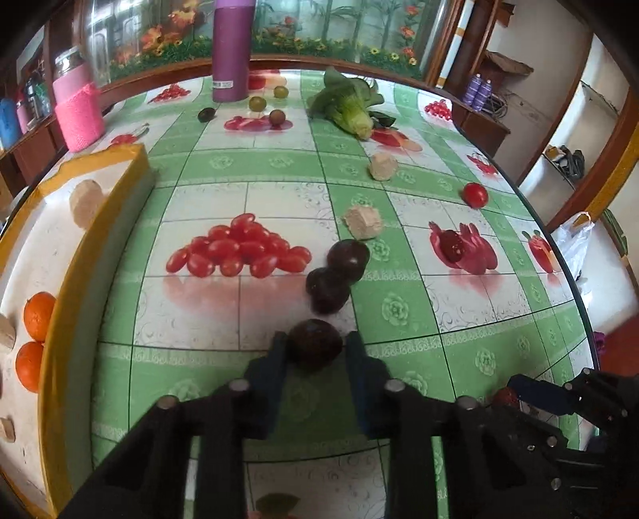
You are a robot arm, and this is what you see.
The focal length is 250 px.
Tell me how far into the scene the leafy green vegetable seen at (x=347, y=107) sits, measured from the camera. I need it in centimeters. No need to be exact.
26 cm
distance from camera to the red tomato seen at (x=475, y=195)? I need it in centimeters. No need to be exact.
22 cm
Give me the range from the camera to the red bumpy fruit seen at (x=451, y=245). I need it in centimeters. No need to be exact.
18 cm
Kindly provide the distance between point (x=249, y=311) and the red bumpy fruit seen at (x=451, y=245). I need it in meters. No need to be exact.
0.16 m
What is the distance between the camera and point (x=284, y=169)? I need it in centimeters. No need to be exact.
21 cm
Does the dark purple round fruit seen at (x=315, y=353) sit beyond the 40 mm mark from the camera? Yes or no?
Yes
